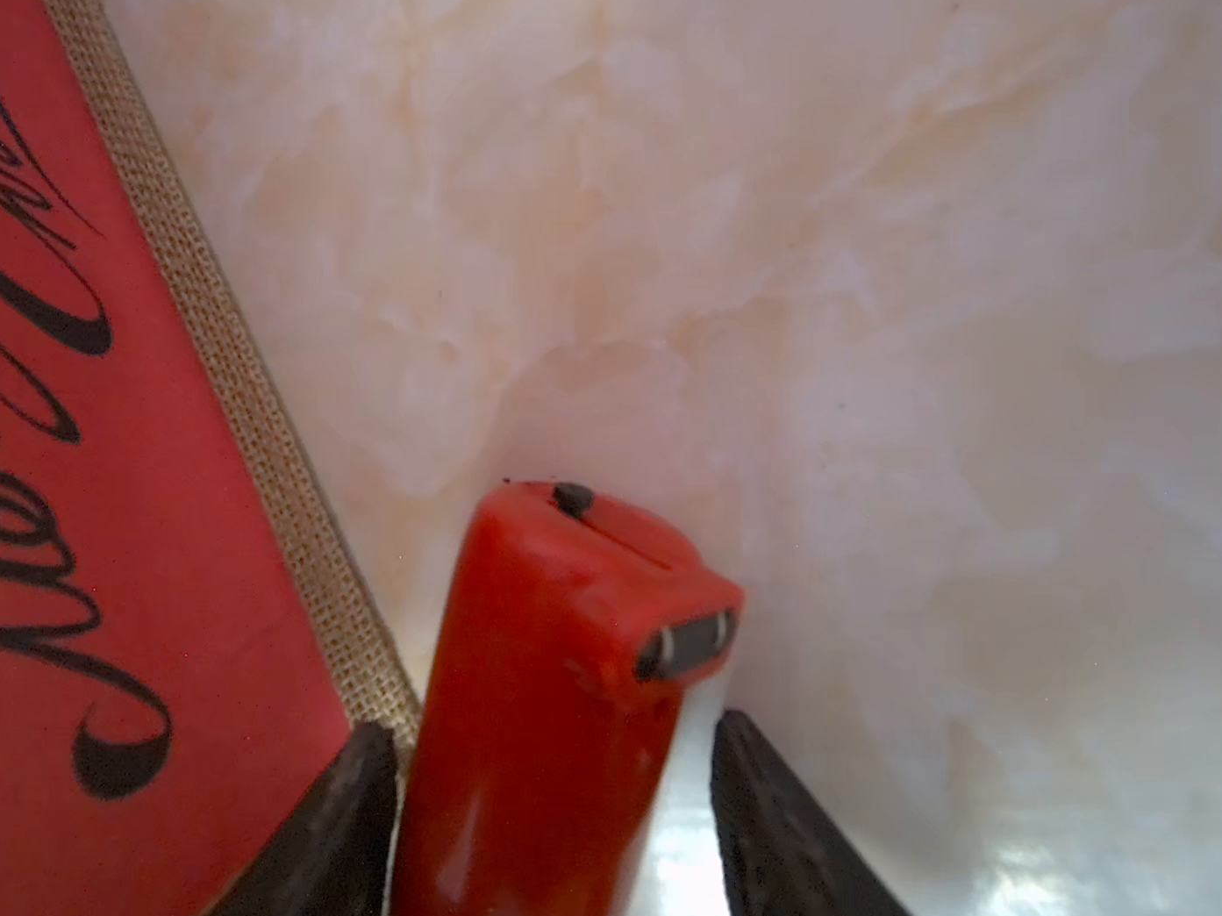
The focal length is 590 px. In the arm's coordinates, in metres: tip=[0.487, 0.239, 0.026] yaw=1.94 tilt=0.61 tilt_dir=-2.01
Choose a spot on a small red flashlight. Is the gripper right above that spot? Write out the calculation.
Small red flashlight: pixel (552, 687)
Going straight down, the gripper lands at: (557, 754)
Offset right in the image ~ 0.009 m
Offset up in the image ~ 0.021 m
Image right, in the arm's axes = (cos(yaw), sin(yaw)) = (cos(1.94), sin(1.94)) = (-0.361, 0.933)
Image up, in the arm's axes = (-sin(yaw), cos(yaw)) = (-0.933, -0.361)
Move = offset right * image right + offset up * image up = 0.009 * (-0.361, 0.933) + 0.021 * (-0.933, -0.361) = (-0.023, 0.001) m
Goal = tip + move = (0.487, 0.239) + (-0.023, 0.001) = (0.464, 0.240) m
Length of the move = sqrt((-0.023)**2 + 0.001**2) = 0.023 m
Lined up (within 0.02 m)? 0.023 >= 0.02, so no
